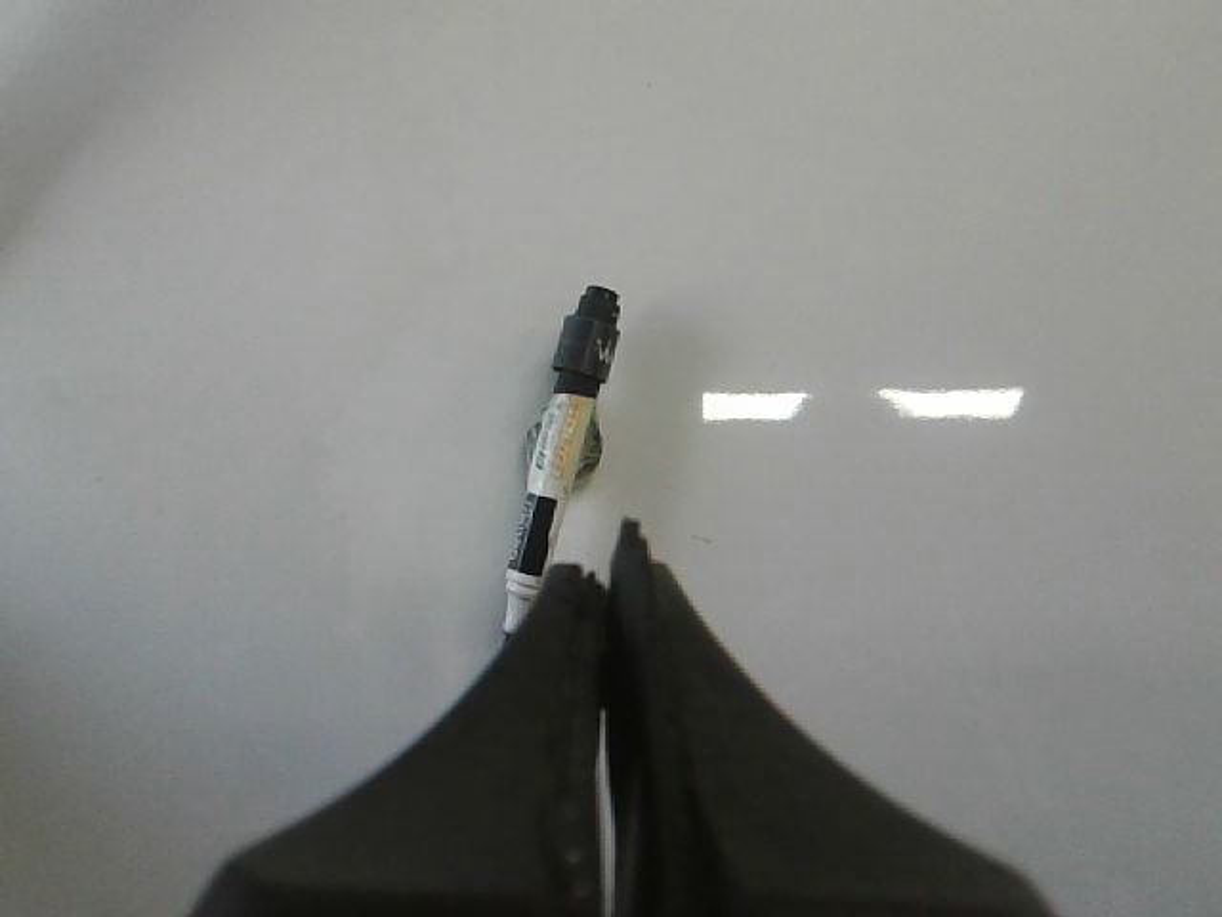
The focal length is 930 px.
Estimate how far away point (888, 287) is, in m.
0.369
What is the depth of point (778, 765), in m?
0.074
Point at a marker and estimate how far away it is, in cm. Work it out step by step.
Position in the image: (583, 358)
Edges: (505, 630), (603, 289)
Size in pixels = sqrt((603 - 505)^2 + (630 - 289)^2) = 355 px
Real size ≈ 13.1 cm
Distance from the camera = focal length * real size / size in pixels = 930 * 13.1 / 355 = 34.3 cm
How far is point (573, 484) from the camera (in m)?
0.349
